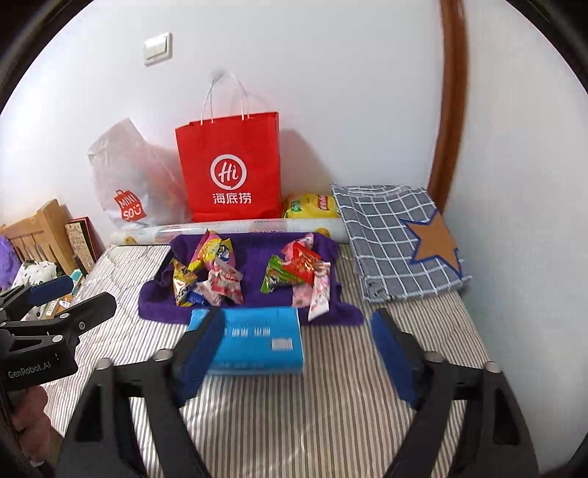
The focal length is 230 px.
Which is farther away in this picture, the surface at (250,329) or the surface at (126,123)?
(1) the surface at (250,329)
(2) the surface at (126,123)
2
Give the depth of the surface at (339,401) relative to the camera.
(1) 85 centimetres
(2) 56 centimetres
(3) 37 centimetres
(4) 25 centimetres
4
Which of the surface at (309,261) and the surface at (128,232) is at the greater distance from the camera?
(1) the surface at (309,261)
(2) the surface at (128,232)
2
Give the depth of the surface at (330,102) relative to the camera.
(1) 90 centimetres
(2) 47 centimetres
2
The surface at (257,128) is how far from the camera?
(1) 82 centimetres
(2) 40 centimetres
2
